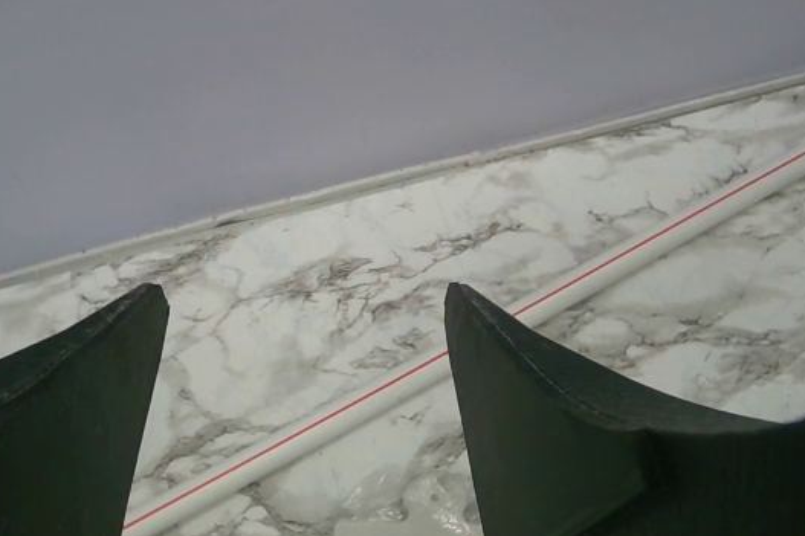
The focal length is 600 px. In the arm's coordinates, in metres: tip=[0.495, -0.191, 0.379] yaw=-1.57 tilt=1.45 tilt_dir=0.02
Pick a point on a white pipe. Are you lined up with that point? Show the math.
White pipe: at (338, 417)
Going straight down, the gripper lands at: (391, 506)
Error right in the image ≈ -0.039 m
Error up in the image ≈ 0.065 m
Image right, in the arm's axes = (cos(yaw), sin(yaw)) = (cos(-1.57), sin(-1.57)) = (0.001, -1.000)
Image up, in the arm's axes = (-sin(yaw), cos(yaw)) = (1.000, 0.001)
Move = error right · image right + error up · image up = -0.039 · (0.001, -1.000) + 0.065 · (1.000, 0.001) = (0.065, 0.039) m
New position = tip + move = (0.495, -0.191) + (0.065, 0.039) = (0.560, -0.152) m
Distance to move = √(0.065² + 0.039²) = 0.076 m
Lined up (within 0.02 m)? 0.076 ≥ 0.02, so no
